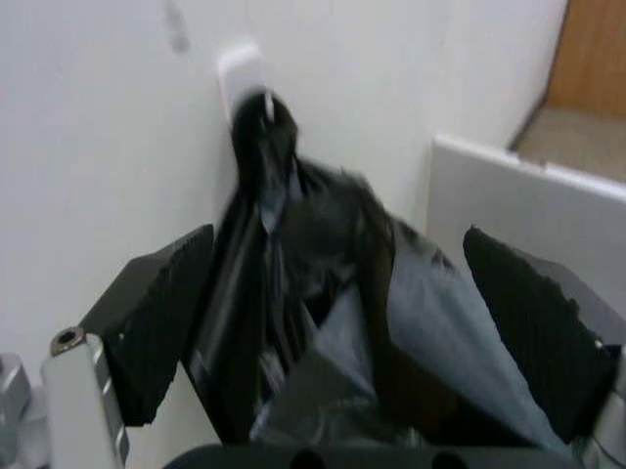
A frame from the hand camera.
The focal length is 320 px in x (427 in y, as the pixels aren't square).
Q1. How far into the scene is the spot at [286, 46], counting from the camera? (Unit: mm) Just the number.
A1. 339

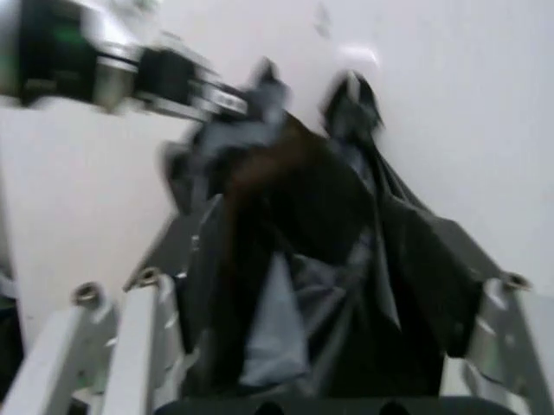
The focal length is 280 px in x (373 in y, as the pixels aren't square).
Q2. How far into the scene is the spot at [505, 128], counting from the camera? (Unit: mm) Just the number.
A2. 339

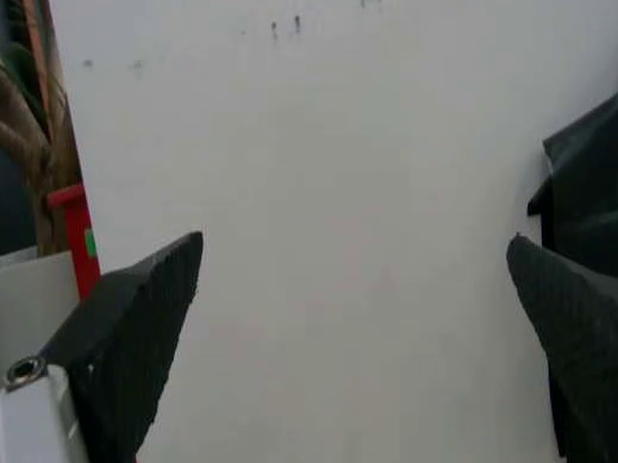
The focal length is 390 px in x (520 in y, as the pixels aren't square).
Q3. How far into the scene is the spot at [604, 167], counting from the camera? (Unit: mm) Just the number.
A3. 417

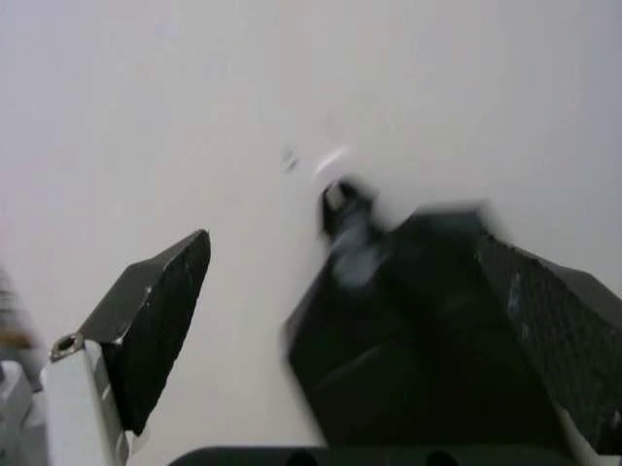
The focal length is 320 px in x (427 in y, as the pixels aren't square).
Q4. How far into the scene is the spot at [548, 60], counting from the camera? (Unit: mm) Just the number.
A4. 341

